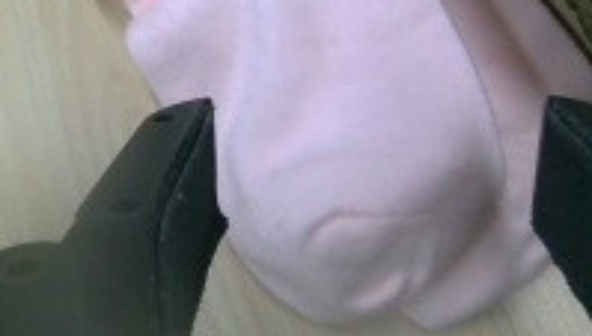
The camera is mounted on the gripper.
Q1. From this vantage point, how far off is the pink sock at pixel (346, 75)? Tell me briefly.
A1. Approximately 6.0 in.

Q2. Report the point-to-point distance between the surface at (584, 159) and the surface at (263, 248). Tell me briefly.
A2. That's roughly 3.5 in.

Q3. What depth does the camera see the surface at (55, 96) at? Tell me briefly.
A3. Somewhere near 7.8 in.

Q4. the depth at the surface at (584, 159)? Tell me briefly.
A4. 3.3 in, roughly.

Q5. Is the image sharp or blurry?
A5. It is rather soft and blurry, with little fine detail visible.

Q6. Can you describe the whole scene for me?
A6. Pale pink fabric items that look like a pair of socks lie overlapping on a light wood-grain surface. A black gripper jaw reaches in from each side of the view, with the fabric visible between them. A small part of something dark is also visible in the top right corner.

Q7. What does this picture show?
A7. It shows what look like pale pink socks lying on a light wooden surface, between the two black jaws of a gripper.

